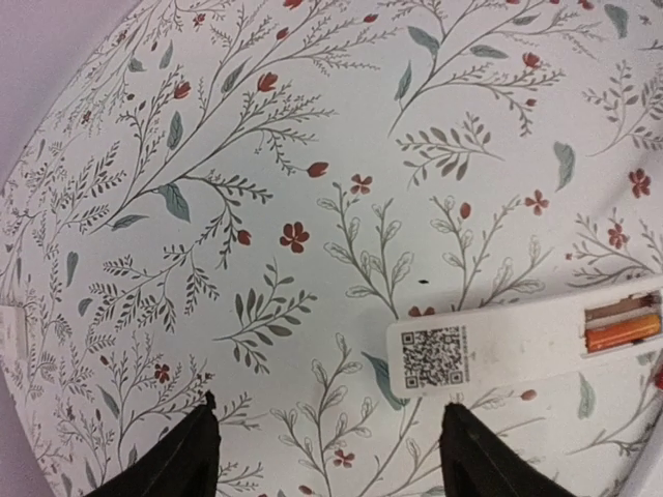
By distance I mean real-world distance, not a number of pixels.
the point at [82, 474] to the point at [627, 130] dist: 0.489 meters
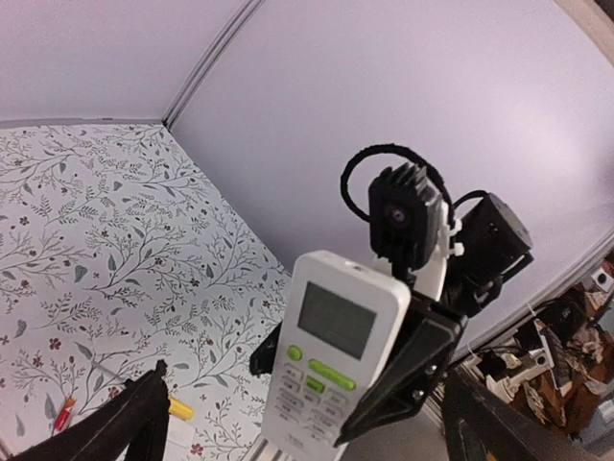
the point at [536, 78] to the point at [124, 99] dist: 0.961 meters
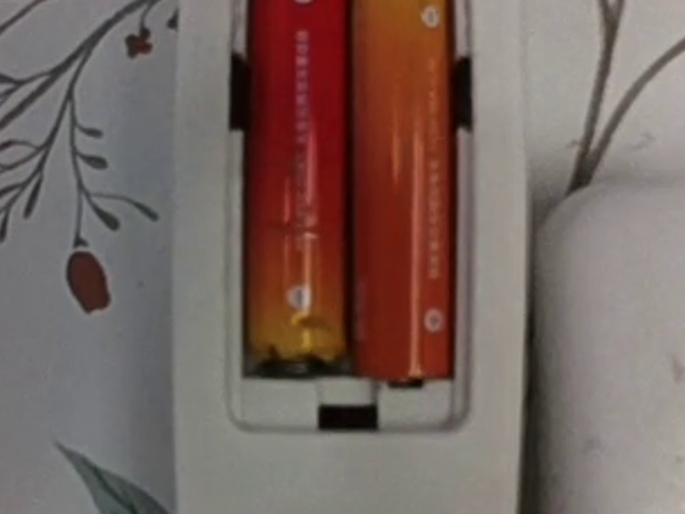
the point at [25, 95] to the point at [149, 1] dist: 0.021 meters
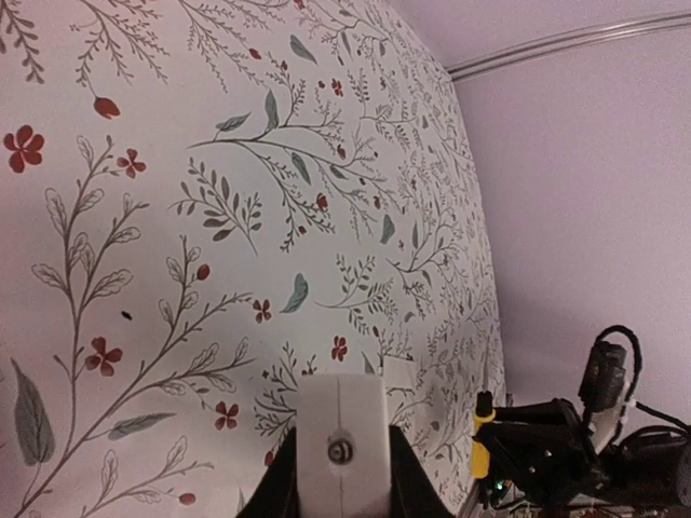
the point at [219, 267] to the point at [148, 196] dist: 0.045 meters
